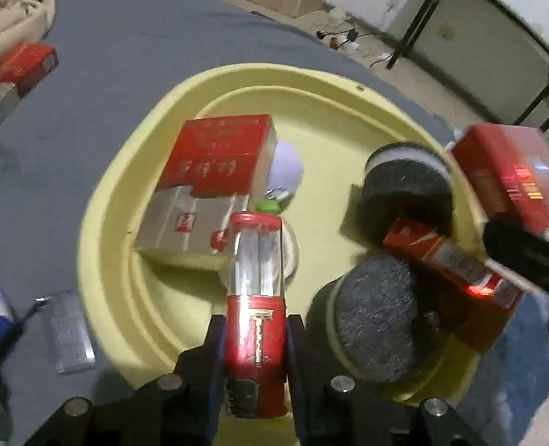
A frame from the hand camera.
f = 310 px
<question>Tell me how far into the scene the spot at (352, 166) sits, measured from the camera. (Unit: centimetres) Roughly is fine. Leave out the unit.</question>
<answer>24</answer>
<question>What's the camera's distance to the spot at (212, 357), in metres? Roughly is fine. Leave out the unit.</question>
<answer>0.09</answer>
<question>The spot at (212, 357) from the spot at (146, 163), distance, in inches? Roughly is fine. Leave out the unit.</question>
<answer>5</answer>
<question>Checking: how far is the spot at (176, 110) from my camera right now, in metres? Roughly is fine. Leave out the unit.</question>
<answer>0.18</answer>
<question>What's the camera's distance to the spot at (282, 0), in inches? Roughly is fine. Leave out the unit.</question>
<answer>56</answer>
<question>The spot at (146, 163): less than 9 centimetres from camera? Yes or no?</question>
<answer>No</answer>
